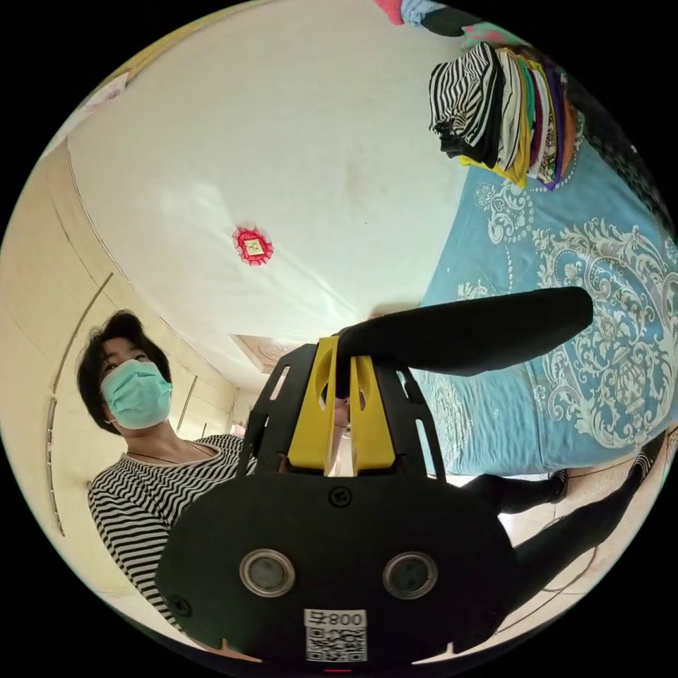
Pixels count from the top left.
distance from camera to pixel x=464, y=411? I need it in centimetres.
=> 68.8
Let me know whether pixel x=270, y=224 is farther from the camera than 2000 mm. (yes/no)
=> no
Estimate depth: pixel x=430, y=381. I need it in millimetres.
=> 1113
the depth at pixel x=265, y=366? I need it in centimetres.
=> 314.2
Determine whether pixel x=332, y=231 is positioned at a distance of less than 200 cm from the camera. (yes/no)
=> yes
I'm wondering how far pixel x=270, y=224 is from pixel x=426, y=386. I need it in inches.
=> 53.5
